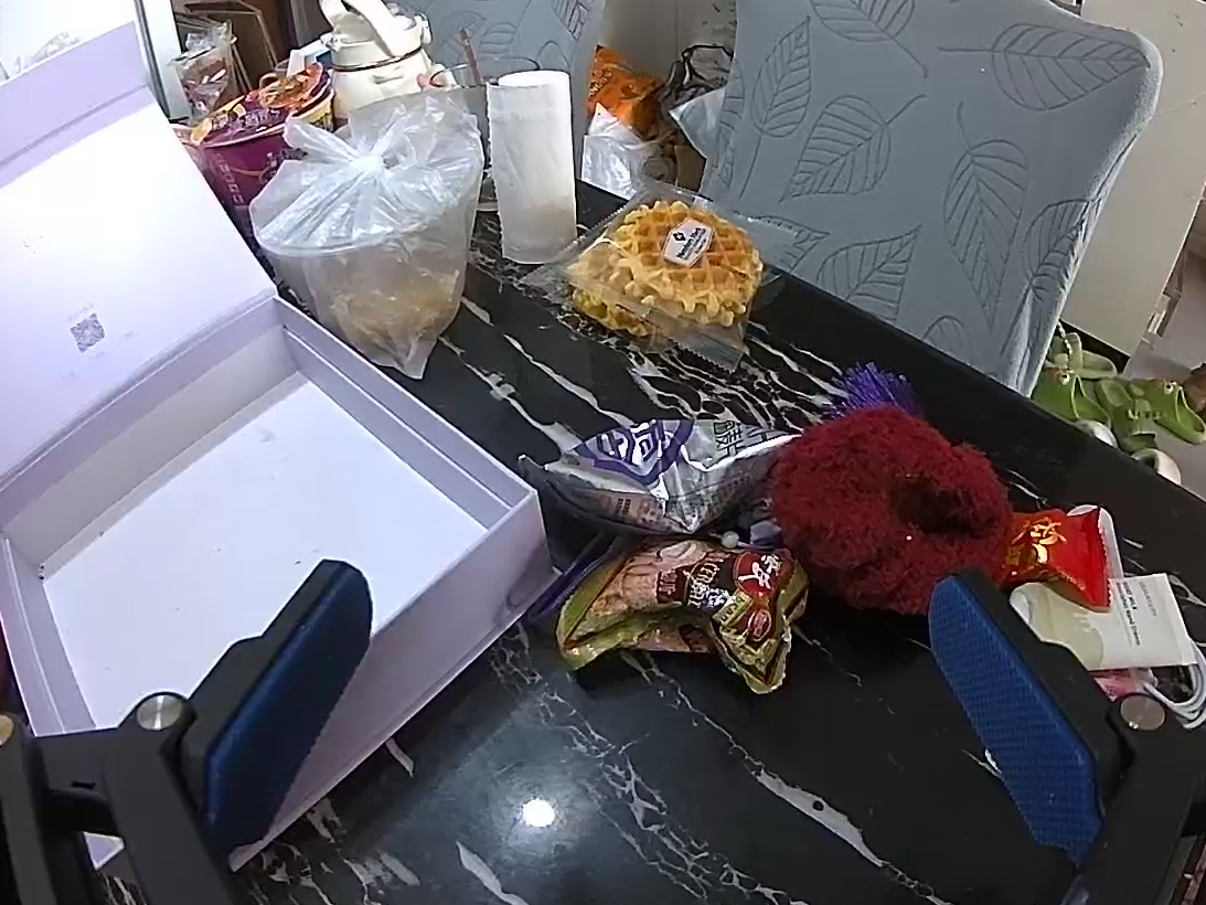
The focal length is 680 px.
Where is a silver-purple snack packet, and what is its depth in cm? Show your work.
Position in the image: (655, 478)
Edge pixels: (657, 534), (662, 419)
Apparent size = sqrt((662 - 657)^2 + (534 - 419)^2) = 115 px
True size: about 4.9 cm
Depth = focal length * true size / apparent size = 680 * 4.9 / 115 = 29.0 cm
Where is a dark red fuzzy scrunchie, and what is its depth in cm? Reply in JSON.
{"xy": [882, 508], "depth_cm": 21.9}
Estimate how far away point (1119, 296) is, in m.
1.380
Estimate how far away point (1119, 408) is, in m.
1.300
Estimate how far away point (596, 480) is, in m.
0.257
